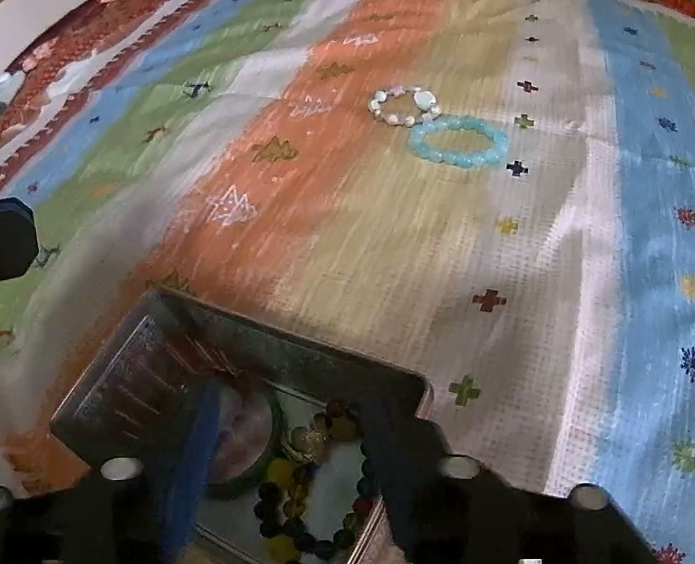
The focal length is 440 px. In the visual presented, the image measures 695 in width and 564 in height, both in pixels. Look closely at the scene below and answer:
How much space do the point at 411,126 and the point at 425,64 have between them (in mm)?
108

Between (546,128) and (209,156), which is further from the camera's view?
(209,156)

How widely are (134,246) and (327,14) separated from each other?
1.321 ft

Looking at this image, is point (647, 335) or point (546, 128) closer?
point (647, 335)

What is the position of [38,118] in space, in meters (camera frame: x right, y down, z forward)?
(-0.445, -0.244, 0.499)

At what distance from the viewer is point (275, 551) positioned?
0.579 ft

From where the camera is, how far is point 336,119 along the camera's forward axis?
36.5 centimetres

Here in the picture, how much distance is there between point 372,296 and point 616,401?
15.3 cm

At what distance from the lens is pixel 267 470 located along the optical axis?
7.98 inches

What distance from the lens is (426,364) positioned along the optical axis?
9.01 inches

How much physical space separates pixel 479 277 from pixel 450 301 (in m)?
0.025

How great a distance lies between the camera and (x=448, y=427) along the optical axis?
0.206 m

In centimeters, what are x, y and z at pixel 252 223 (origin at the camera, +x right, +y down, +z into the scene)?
(-6.6, -4.1, 30.4)

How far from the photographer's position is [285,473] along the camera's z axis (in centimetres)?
20.0

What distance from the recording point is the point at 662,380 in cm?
19.9

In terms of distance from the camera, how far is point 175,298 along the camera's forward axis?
0.197m

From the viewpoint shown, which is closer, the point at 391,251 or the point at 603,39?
the point at 391,251

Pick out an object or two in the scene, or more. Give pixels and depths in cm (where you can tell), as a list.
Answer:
- light blue bead bracelet (458, 146)
- green bangle (250, 475)
- metal tin (335, 485): 19.5 cm
- dark beaded bracelet (300, 522)
- white shell bracelet (404, 105)
